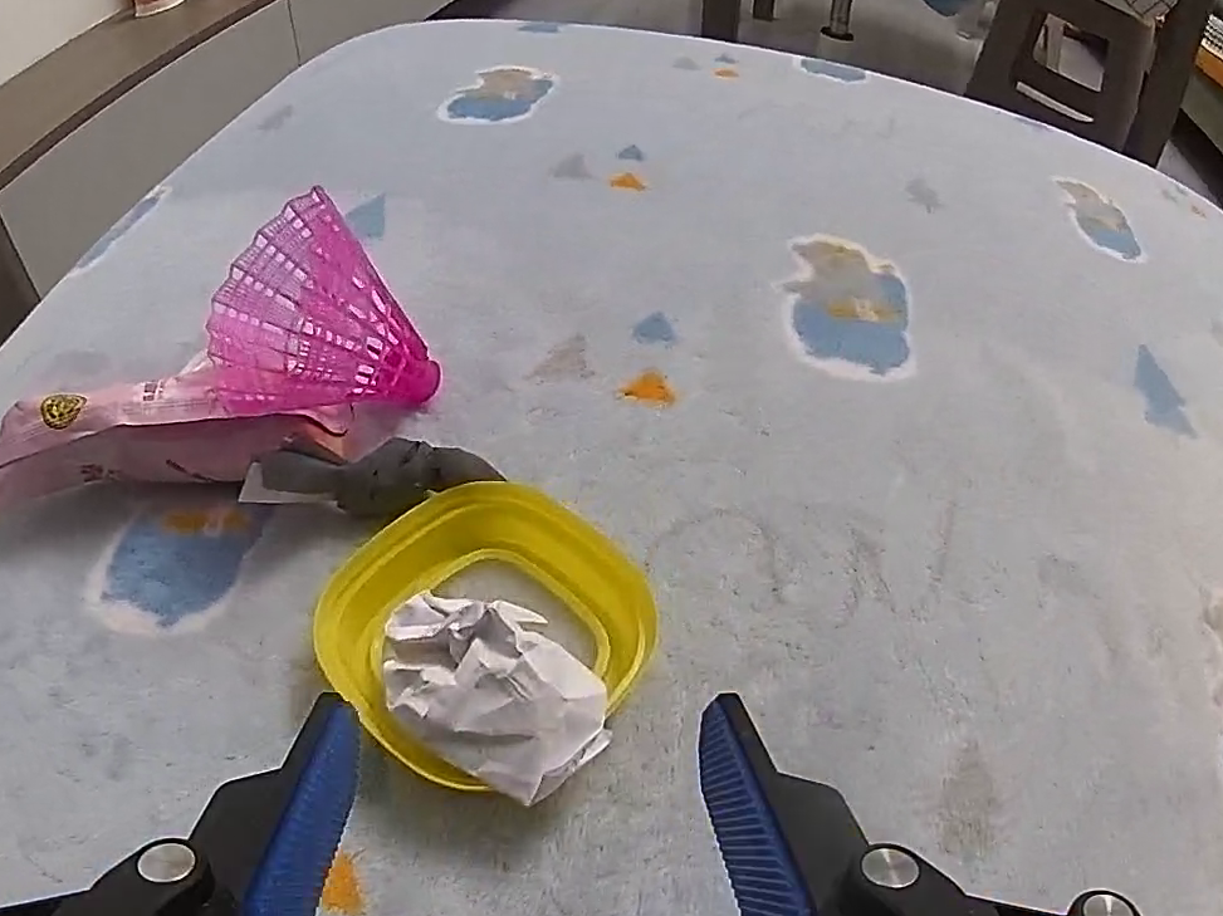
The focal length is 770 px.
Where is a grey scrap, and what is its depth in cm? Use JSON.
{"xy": [400, 474], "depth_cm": 20.3}
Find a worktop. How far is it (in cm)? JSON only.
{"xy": [965, 461], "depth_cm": 22.3}
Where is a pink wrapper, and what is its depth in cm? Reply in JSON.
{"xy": [123, 442], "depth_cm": 20.4}
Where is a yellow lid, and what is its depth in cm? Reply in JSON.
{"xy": [488, 545], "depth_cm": 20.2}
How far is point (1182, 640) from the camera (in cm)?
18.0
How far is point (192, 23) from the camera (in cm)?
72.8
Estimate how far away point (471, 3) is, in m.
1.666
